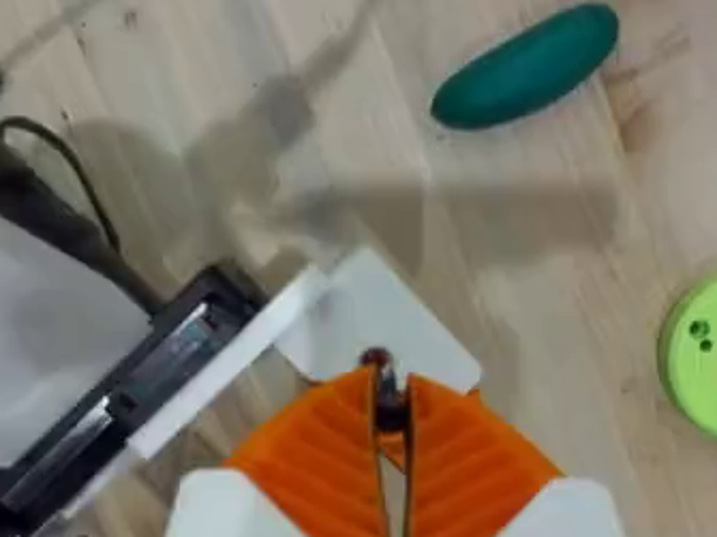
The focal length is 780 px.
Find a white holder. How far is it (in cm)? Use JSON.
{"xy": [337, 307], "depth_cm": 22.4}
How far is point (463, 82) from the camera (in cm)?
35.7
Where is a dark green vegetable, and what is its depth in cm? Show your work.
Pixel: (525, 67)
Edge pixels: (510, 39), (547, 106)
Size in the image = √((547 − 510)² + (106 − 39)²) = 77 px
True size ≈ 3.4 cm
Depth = focal length × true size ÷ size in the image = 780 × 3.4 ÷ 77 = 34.4 cm
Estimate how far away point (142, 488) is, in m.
0.424
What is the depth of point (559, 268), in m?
0.396
